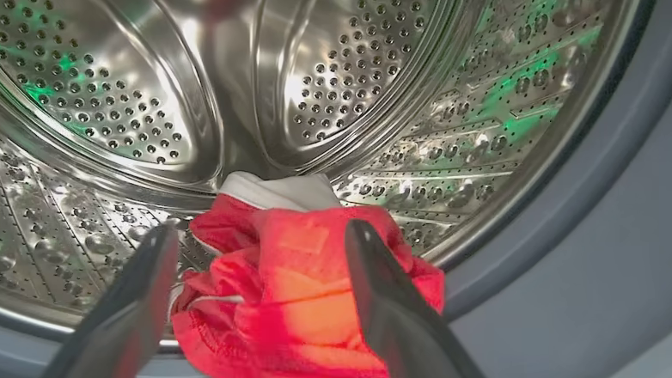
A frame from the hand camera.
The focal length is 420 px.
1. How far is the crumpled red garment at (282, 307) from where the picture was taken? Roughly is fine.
159 mm.
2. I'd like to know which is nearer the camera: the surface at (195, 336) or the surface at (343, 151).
The surface at (195, 336).
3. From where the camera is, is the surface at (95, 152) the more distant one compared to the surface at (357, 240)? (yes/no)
Yes.
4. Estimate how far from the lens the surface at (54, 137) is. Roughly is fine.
396 mm.
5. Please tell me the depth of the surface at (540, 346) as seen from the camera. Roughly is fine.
152 mm.
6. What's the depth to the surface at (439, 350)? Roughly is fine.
70 mm.
